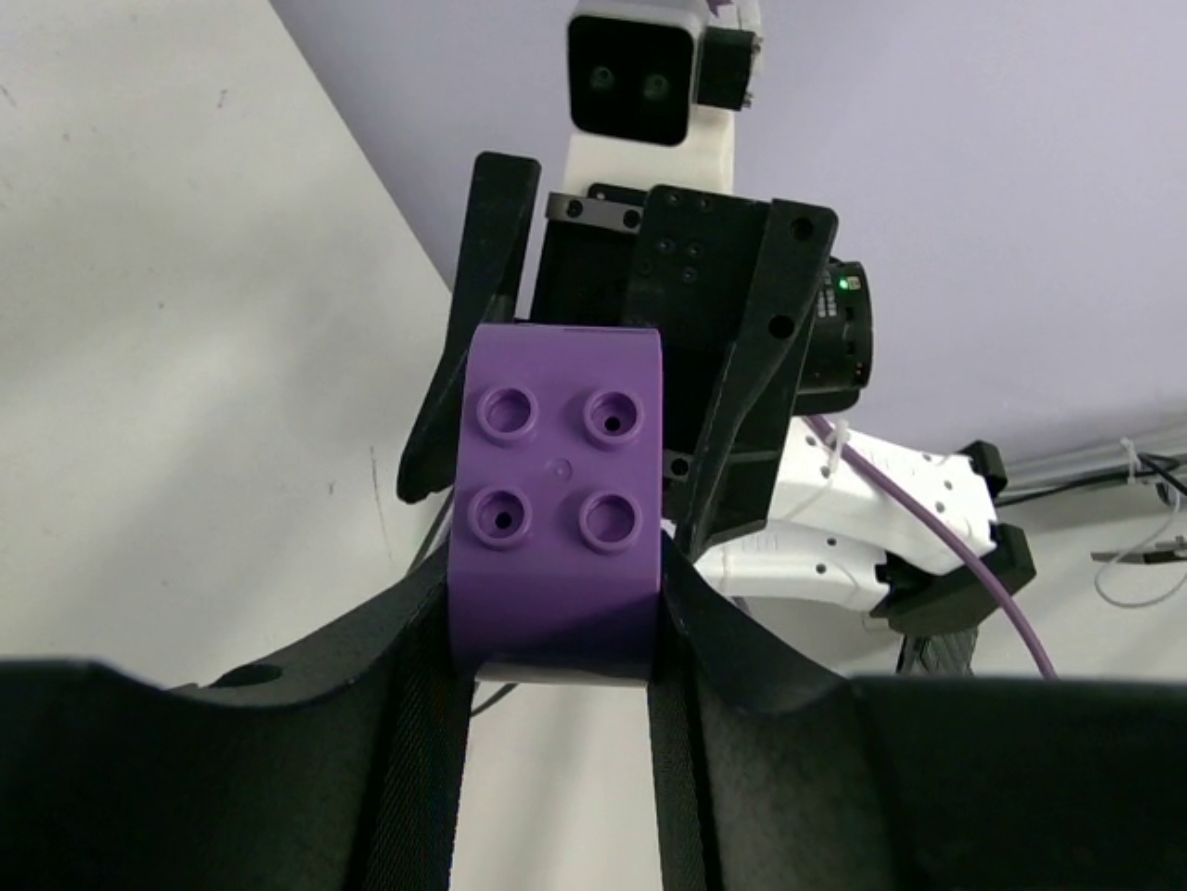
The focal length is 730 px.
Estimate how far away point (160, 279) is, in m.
0.43
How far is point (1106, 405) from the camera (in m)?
0.69
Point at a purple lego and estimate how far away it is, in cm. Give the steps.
Location: (553, 537)
Edge pixels: (552, 680), (558, 327)
Size in the image = √((558 − 552)² + (680 − 327)²) = 353 px
Real size ≈ 5.7 cm
Depth = focal length × real size ÷ size in the image = 730 × 5.7 ÷ 353 = 11.8 cm
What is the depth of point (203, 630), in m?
0.40
